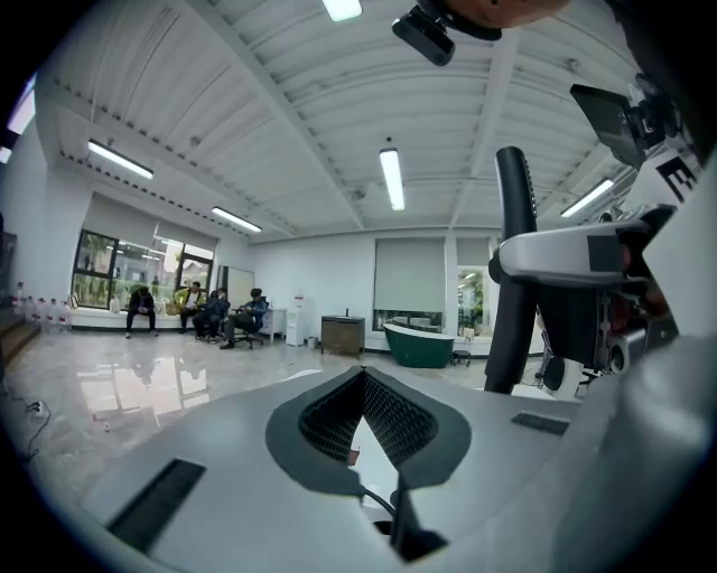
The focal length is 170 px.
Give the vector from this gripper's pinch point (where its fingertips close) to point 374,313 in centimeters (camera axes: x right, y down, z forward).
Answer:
(29.5, 56.4, 343.8)

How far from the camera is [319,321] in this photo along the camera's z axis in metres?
3.710

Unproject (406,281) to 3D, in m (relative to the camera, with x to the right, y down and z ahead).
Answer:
(0.955, -0.075, 3.461)

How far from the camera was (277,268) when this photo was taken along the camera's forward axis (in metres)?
4.182

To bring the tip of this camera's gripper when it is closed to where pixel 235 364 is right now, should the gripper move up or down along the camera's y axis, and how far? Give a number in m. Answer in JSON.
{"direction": "down", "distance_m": 1.117}

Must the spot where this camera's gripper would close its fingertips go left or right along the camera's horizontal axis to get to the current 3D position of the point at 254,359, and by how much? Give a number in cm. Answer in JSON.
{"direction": "left", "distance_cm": 170.9}

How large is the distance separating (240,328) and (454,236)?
472.5 centimetres

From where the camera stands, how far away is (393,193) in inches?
81.40

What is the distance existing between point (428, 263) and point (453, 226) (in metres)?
0.906

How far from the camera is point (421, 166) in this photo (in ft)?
6.225

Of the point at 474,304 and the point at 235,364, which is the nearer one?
the point at 235,364

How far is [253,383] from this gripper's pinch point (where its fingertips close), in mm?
2286

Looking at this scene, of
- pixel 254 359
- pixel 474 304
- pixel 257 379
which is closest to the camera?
pixel 257 379

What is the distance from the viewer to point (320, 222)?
3.638 meters

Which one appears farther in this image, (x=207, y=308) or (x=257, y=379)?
(x=207, y=308)

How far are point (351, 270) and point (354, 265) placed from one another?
0.124 meters

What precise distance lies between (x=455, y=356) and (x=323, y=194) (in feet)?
11.706

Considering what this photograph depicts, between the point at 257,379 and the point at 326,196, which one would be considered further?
the point at 326,196

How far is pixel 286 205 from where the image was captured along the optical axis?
293.6 centimetres

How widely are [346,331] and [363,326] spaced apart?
388 millimetres

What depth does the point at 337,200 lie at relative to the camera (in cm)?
283.4

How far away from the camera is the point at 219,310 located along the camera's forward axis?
2981mm

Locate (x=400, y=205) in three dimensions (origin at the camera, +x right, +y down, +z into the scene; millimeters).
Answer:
(593, -1187, 2335)

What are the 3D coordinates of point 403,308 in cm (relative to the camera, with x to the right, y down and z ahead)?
(89.9, 48.5, 341.9)

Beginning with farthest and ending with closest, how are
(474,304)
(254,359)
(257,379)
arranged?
(474,304)
(254,359)
(257,379)

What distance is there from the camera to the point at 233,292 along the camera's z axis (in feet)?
12.503

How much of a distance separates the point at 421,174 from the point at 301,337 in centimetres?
378.0
